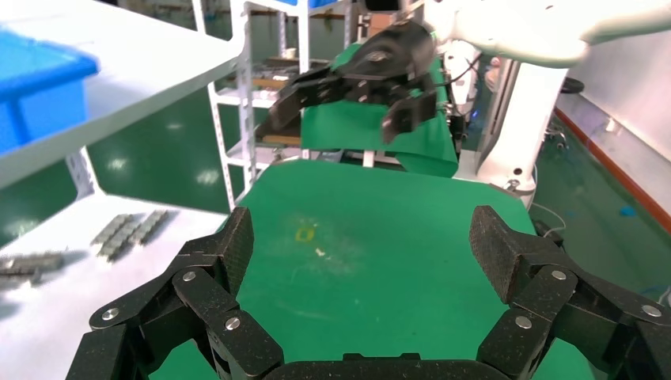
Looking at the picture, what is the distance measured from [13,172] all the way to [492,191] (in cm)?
82.0

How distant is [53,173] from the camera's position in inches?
94.51

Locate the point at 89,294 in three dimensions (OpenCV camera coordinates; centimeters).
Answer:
(-46.0, 18.8, 63.6)

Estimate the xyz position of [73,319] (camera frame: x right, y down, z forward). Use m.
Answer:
(-0.456, 0.218, 0.593)

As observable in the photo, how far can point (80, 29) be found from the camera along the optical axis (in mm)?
578

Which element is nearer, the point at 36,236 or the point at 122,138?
the point at 36,236

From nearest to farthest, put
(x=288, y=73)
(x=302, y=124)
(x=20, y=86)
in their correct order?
1. (x=20, y=86)
2. (x=302, y=124)
3. (x=288, y=73)

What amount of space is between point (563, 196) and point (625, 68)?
1390 millimetres

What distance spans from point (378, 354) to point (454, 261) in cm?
23.7

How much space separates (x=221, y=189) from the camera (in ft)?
7.400

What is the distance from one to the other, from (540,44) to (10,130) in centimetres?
65.9

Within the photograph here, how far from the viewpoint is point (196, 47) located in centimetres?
58.8

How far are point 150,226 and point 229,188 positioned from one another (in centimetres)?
120.0

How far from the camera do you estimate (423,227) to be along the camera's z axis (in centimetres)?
67.9

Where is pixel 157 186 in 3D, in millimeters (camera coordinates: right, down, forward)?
(-1177, -52, 2250)

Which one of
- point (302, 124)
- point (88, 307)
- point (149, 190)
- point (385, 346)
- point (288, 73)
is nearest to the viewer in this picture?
point (385, 346)

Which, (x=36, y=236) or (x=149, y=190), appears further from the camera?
(x=149, y=190)

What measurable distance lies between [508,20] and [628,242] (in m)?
2.255

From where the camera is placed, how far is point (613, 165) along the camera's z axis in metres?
2.777

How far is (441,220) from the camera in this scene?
702mm

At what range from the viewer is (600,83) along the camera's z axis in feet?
10.301

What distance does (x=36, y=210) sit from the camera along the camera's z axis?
205.4 cm

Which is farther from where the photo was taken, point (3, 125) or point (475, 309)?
point (475, 309)
